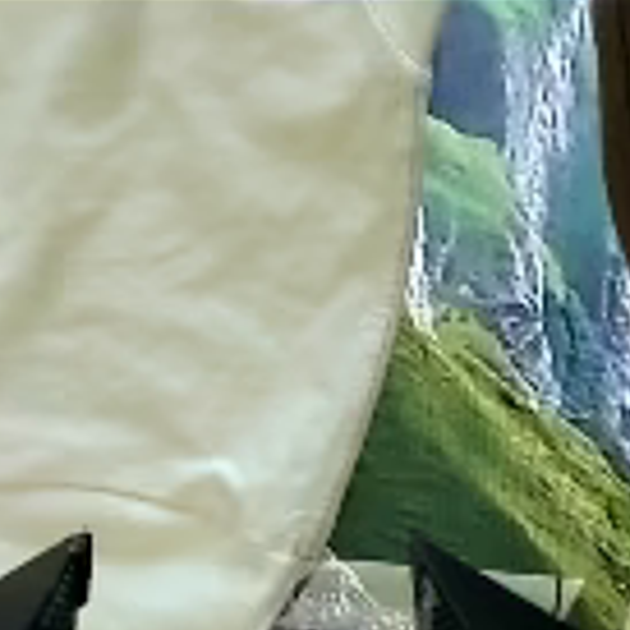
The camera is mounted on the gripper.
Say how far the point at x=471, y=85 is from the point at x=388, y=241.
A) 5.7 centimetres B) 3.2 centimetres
A
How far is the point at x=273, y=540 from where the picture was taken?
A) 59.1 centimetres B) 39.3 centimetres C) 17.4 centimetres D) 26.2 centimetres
B
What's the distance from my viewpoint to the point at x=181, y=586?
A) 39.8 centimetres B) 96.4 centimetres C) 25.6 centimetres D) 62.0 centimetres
A
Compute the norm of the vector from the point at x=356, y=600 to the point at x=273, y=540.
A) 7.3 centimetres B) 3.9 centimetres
B
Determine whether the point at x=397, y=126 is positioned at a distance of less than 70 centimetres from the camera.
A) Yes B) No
A
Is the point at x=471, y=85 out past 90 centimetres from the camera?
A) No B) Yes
A
